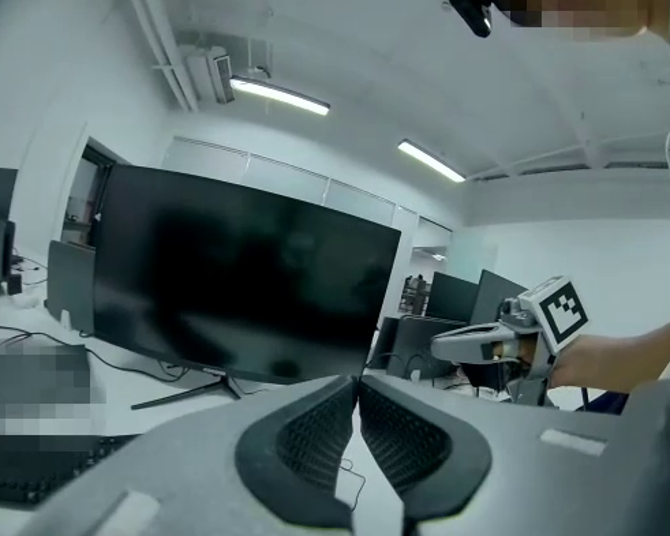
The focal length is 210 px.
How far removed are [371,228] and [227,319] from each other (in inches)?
12.87

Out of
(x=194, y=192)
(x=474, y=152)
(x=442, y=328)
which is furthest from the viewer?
(x=474, y=152)

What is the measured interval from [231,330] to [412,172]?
3960 millimetres

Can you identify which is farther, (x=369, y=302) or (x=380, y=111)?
(x=380, y=111)

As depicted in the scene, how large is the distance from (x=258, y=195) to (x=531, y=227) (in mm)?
4001

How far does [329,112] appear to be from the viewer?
9.714 ft

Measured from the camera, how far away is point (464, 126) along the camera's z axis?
2.43m

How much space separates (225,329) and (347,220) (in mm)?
310

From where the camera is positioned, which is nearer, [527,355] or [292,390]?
[292,390]

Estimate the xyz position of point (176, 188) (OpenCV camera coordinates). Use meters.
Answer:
(-0.292, -0.145, 0.322)

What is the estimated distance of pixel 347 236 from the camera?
38.8 centimetres

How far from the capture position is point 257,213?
35.5 cm

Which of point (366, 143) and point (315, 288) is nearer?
point (315, 288)

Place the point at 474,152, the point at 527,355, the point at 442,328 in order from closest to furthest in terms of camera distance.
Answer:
the point at 527,355 → the point at 442,328 → the point at 474,152

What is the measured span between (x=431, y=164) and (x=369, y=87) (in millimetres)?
1456

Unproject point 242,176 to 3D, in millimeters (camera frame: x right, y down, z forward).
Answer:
(-1339, -1305, 2729)

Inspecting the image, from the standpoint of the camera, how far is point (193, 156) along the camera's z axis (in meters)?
2.50

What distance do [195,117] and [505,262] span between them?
548.7cm

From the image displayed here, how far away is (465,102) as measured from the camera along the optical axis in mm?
2024

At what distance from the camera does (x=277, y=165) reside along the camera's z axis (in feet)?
9.38

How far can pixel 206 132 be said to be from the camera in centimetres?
252.5

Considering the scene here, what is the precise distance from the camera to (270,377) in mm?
388

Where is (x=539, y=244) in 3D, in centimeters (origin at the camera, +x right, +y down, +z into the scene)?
(318.1, -39.8, 233.2)
